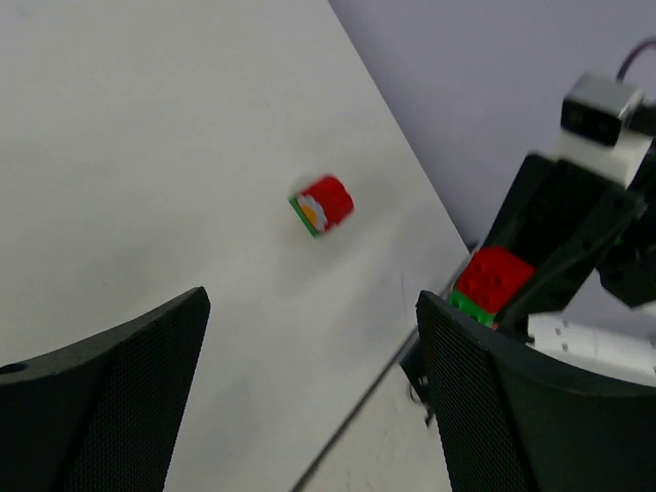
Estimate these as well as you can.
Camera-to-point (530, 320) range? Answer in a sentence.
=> The z-distance from the camera to point (530, 320) is 0.535 m.
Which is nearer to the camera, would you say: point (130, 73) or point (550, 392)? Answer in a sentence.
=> Of point (130, 73) and point (550, 392), the one in front from the camera's view is point (550, 392).
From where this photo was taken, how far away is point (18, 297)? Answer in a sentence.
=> The camera is separated from point (18, 297) by 0.319 m.
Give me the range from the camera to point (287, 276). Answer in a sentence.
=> The distance from the camera to point (287, 276) is 0.498 m.
